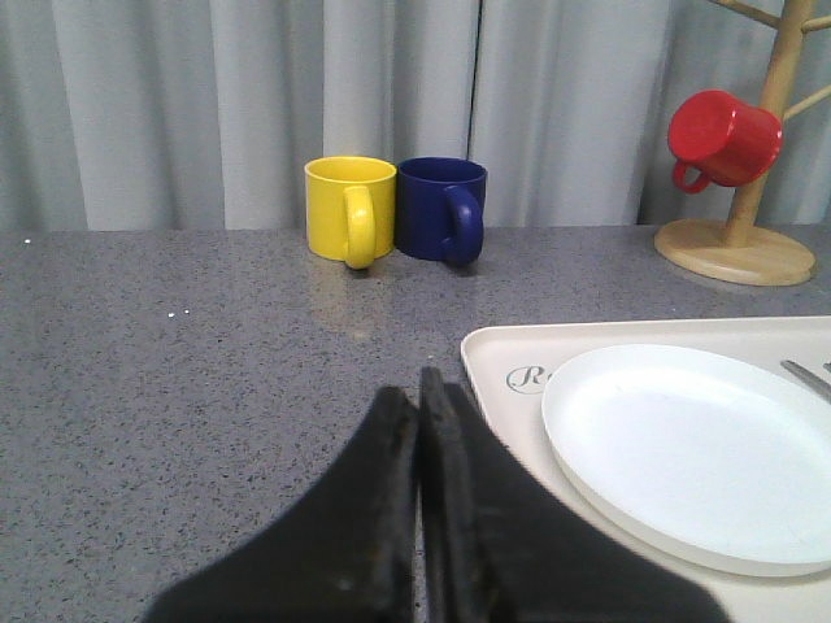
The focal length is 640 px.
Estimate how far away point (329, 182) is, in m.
0.584
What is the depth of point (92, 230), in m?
0.663
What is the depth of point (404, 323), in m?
0.512
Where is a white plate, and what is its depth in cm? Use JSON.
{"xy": [696, 448], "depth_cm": 38.8}
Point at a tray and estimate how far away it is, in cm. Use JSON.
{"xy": [509, 360], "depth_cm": 47.0}
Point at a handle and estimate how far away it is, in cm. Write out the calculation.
Location: (359, 253)
Edges: (359, 186), (361, 267)
Size in pixels = sqrt((361 - 359)^2 + (267 - 186)^2) = 81 px
True size ≈ 7.4 cm
Depth = focal length * true size / size in pixels = 640 * 7.4 / 81 = 58.5 cm
